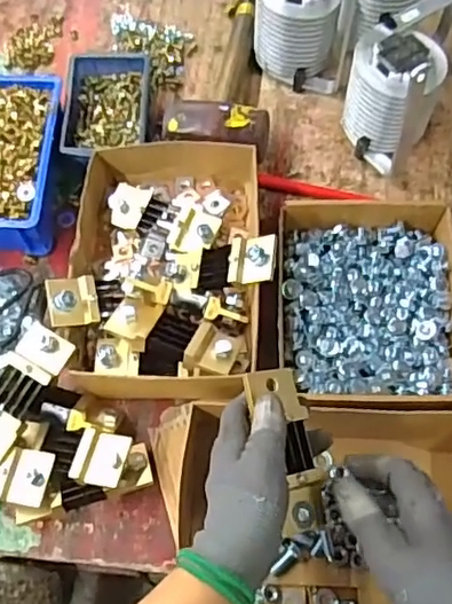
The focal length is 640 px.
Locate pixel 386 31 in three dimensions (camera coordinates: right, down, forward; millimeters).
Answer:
(171, -287, 693)

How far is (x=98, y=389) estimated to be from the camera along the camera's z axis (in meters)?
0.61

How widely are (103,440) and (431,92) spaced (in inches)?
18.96

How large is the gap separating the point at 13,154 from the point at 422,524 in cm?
53.9

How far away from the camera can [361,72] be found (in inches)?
27.06

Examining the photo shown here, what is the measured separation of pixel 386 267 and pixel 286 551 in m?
0.31

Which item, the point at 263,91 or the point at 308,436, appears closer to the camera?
the point at 308,436

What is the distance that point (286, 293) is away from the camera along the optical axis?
0.64m

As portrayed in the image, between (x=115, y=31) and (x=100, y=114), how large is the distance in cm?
15.7

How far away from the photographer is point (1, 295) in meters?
0.67

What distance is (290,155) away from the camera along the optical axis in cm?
76.4

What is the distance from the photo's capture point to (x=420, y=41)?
2.223 feet

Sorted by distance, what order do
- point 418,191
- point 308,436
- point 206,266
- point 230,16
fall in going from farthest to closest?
point 230,16 > point 418,191 > point 206,266 > point 308,436

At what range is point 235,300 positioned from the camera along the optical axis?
63.6cm

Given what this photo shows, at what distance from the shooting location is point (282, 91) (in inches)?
31.57

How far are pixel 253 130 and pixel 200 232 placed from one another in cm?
13.2

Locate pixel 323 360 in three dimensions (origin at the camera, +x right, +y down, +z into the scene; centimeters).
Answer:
(9.6, 5.8, 62.5)

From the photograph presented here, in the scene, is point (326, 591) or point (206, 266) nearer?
point (326, 591)

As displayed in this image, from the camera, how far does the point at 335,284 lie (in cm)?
66.6

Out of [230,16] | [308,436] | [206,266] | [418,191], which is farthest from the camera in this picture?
[230,16]

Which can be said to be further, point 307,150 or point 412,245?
point 307,150

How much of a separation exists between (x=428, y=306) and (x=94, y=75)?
0.47 meters

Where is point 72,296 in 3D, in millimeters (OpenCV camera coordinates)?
(-143, -5, 601)
